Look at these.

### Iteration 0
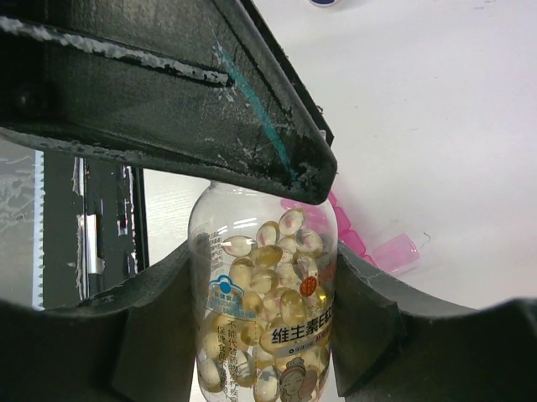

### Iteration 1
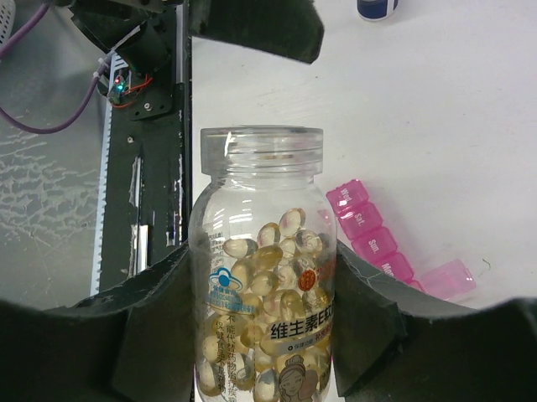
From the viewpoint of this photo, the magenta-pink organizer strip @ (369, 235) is 32.2 centimeters away.
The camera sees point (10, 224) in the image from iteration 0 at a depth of 39.7 centimeters.
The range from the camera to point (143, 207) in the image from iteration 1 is 42.5 centimeters.
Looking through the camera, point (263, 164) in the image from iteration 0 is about 8.9 centimeters away.
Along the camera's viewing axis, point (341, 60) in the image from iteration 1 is 41.5 centimeters out.
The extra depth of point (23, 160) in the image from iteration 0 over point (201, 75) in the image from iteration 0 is 33.5 centimeters.
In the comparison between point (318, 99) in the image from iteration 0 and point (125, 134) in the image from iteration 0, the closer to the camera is point (125, 134) in the image from iteration 0.
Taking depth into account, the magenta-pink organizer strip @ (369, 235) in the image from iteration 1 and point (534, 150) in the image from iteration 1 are 18.9 centimeters apart.
